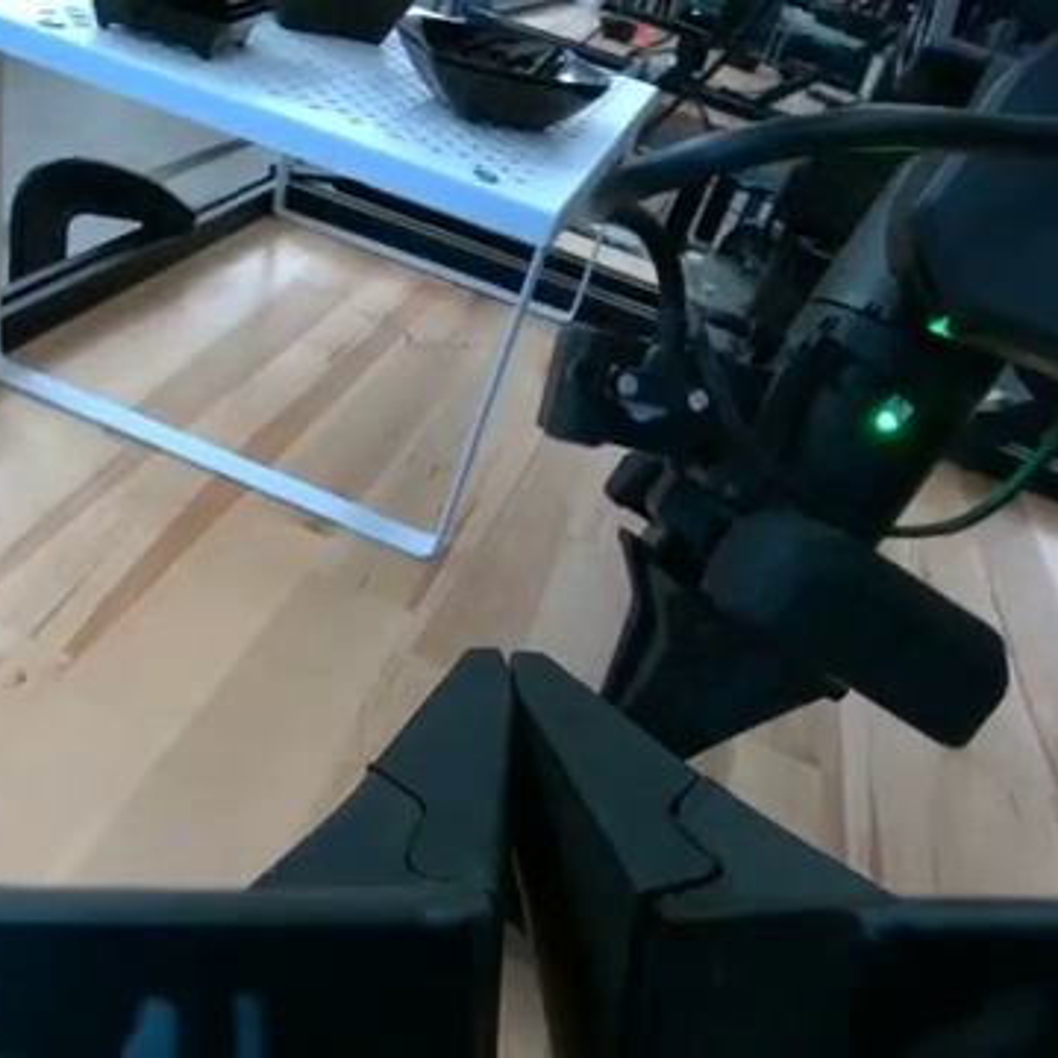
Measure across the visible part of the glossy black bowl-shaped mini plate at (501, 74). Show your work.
Actual size ≈ 7.8 cm
Edges: (409, 57), (599, 95)
Size in pixels = √((599 − 409)² + (95 − 57)²) = 194 px
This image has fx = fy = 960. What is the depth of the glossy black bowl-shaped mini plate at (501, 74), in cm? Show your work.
Distance = focal length × actual size / size in pixels = 960 × 7.8 / 194 = 38.6 cm
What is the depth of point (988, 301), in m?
0.187
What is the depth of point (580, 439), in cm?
25.6
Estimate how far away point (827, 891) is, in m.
0.058
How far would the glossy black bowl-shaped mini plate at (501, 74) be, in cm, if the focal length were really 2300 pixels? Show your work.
Distance = focal length × actual size / size in pixels = 2300 × 7.8 / 194 = 92.5 cm
